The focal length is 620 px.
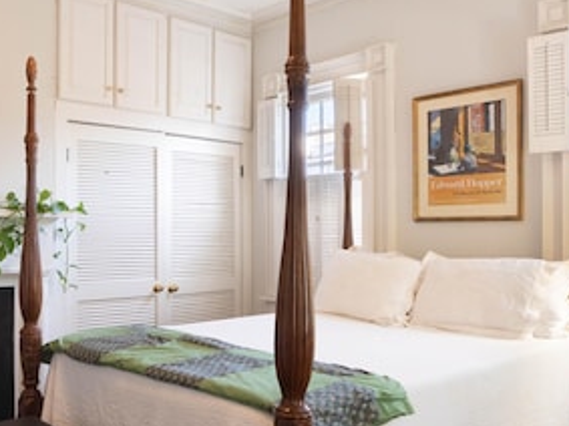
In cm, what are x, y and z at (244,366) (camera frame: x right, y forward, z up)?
(-13, 193, -49)

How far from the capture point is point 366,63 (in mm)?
4093

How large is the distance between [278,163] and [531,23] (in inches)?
75.2

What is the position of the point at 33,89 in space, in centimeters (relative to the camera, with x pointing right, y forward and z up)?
(-104, 253, 51)

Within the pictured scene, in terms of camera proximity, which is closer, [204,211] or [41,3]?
[41,3]

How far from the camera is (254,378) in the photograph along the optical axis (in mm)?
1743

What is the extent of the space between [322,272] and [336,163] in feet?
2.53

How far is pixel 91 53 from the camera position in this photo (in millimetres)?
3960

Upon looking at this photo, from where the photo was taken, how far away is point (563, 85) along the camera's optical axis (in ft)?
10.6

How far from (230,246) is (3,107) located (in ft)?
6.21

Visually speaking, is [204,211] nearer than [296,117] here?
No

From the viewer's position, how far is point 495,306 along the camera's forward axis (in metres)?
2.87

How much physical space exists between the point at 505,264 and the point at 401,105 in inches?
53.0

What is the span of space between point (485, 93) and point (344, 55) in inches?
42.2

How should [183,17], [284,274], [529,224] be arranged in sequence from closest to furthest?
[284,274] < [529,224] < [183,17]

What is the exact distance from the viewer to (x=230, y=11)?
4.66 metres

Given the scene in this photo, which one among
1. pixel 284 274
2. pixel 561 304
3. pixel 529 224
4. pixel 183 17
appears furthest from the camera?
pixel 183 17

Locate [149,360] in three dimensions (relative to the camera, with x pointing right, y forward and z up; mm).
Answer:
(-450, 1994, -493)

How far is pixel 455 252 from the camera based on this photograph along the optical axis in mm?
3666

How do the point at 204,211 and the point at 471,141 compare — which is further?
the point at 204,211

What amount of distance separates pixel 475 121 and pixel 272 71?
1764mm

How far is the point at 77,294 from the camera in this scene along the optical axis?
381cm

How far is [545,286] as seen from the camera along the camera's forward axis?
2859mm
